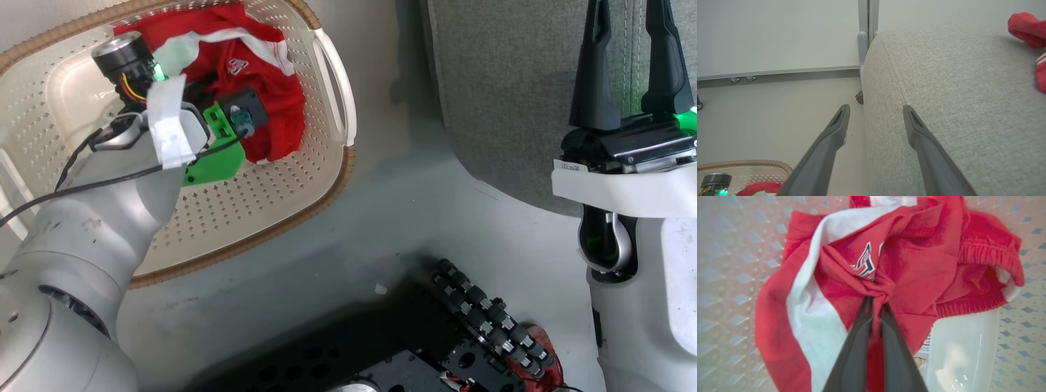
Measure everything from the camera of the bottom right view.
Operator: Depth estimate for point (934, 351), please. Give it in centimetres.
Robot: Roughly 15.2 cm.
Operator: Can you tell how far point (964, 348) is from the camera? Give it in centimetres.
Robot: Looks like 14.8 cm.
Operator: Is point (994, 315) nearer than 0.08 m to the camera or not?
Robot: no
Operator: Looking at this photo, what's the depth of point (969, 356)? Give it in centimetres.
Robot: It's about 14.7 cm away.
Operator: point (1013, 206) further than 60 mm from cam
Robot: yes
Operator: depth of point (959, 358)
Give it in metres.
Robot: It's roughly 0.149 m from the lens.
